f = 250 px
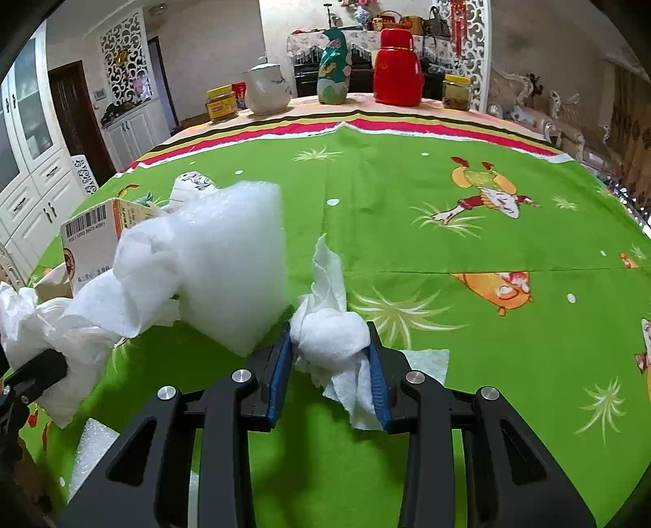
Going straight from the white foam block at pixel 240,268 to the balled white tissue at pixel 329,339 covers 1.9 inches.
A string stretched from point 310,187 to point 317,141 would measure 5.9 inches.
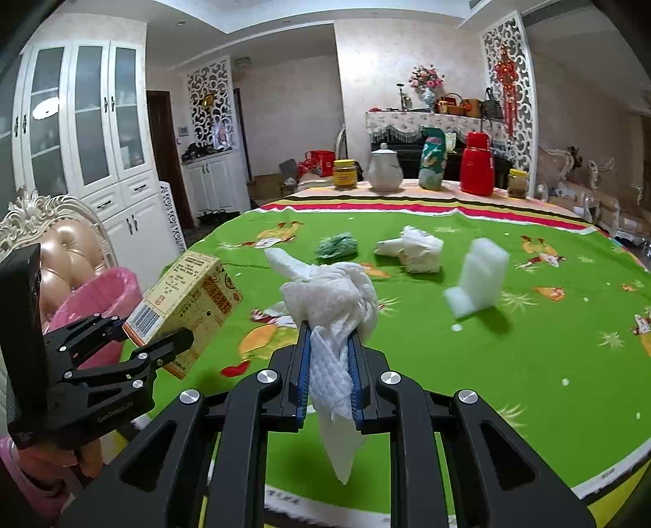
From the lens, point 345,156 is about 109.4 inches away.
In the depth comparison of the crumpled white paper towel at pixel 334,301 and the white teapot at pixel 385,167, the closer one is the crumpled white paper towel.
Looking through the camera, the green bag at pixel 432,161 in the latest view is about 30.8 inches away.
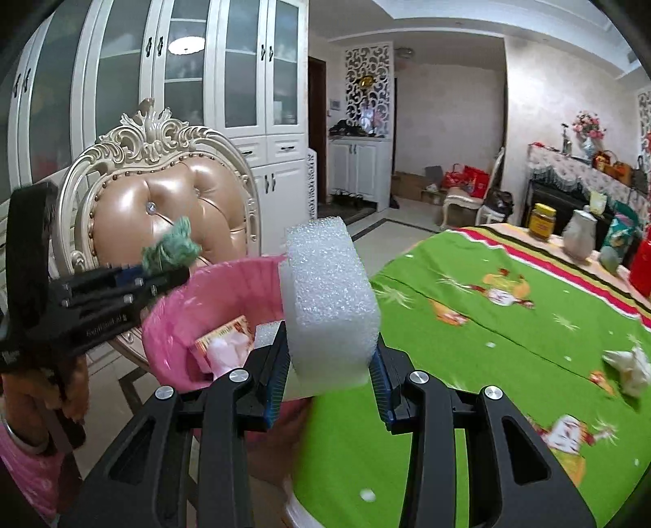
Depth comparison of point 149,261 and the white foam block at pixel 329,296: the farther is point 149,261.
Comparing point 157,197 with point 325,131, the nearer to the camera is point 157,197.
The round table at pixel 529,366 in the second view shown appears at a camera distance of 7.4 inches.
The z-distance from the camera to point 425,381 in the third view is 2.8 inches.
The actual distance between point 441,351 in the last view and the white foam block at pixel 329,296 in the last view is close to 9.4 inches.
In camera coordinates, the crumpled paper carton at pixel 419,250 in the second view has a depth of 14.1 inches.
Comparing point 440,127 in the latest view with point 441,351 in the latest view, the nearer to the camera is point 441,351 in the latest view.
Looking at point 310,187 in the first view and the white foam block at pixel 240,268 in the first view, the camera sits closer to the white foam block at pixel 240,268 in the first view.
